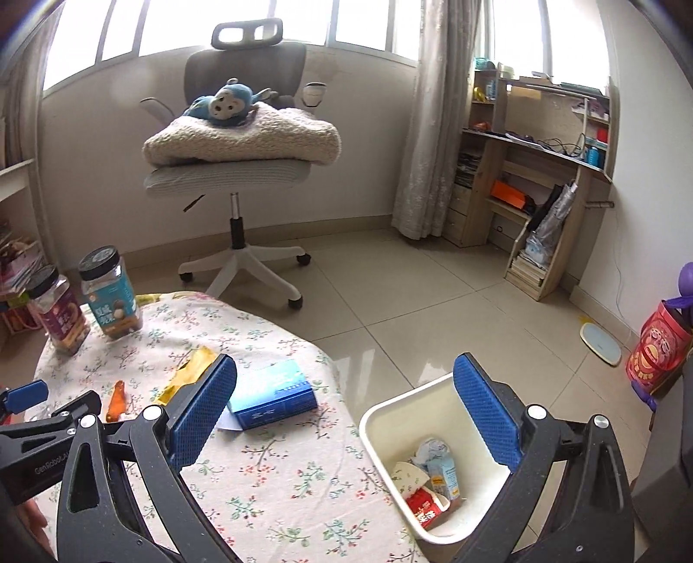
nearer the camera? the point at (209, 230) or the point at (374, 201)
the point at (209, 230)
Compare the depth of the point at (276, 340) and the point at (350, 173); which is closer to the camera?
the point at (276, 340)
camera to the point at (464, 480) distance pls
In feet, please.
1.3 feet
